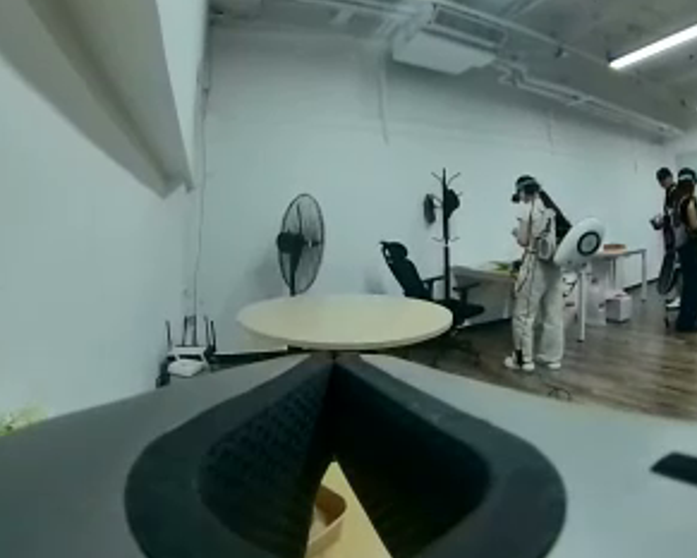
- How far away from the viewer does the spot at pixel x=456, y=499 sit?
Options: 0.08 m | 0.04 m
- 0.08 m
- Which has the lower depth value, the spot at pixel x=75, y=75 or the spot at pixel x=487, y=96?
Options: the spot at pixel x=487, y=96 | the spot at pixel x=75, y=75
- the spot at pixel x=75, y=75
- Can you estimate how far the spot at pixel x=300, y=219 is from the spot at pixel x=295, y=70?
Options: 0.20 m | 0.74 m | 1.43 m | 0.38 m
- 1.43 m
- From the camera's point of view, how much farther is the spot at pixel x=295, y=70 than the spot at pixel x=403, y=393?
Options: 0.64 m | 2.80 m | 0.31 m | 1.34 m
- 2.80 m
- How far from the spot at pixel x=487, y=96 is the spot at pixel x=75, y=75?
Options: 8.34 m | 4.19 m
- 4.19 m
